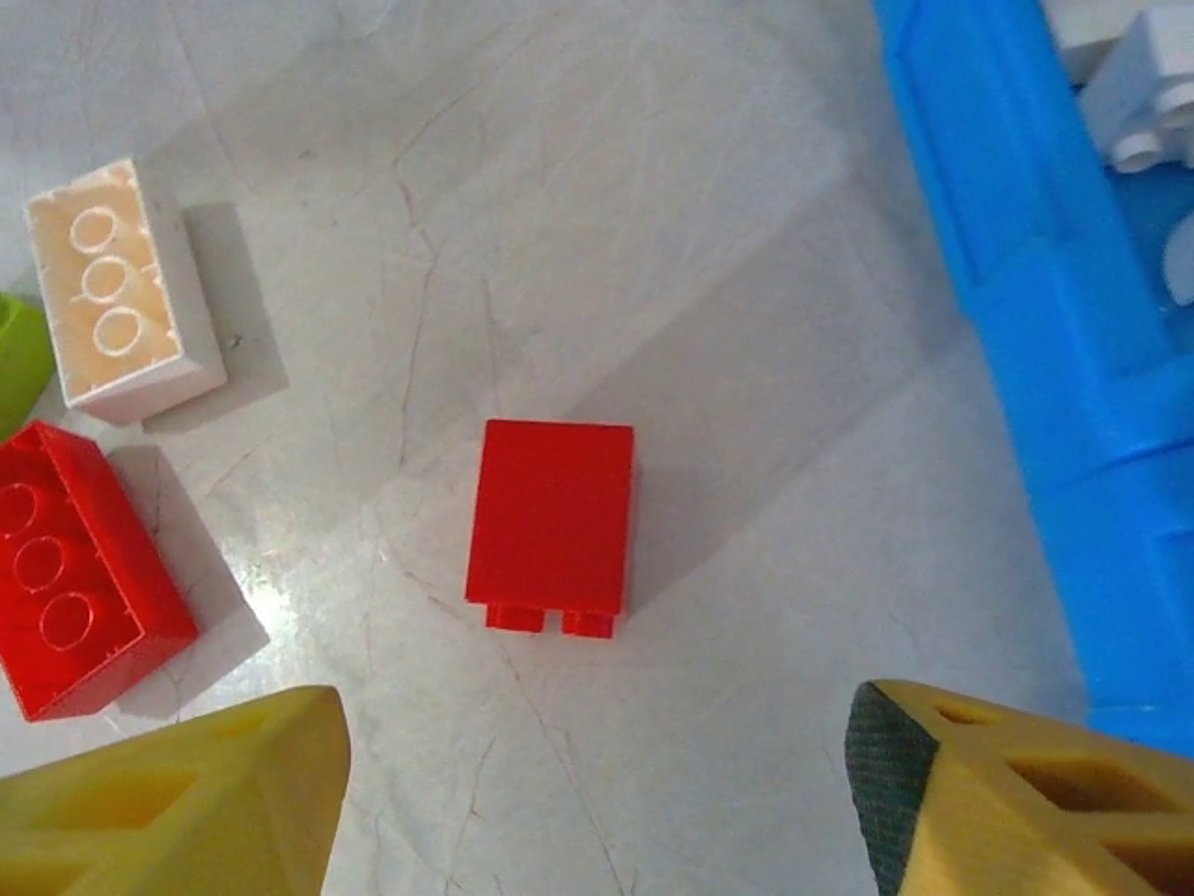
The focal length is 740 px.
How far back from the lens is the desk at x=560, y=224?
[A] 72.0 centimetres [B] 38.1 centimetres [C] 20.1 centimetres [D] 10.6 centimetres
[C]
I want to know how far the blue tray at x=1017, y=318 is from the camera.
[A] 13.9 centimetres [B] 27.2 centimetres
[A]
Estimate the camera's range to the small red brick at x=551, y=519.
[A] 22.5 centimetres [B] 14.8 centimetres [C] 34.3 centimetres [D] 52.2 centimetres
[B]
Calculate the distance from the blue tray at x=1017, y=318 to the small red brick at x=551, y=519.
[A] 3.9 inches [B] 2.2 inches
[A]
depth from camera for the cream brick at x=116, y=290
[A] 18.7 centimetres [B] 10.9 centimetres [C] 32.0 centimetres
[A]
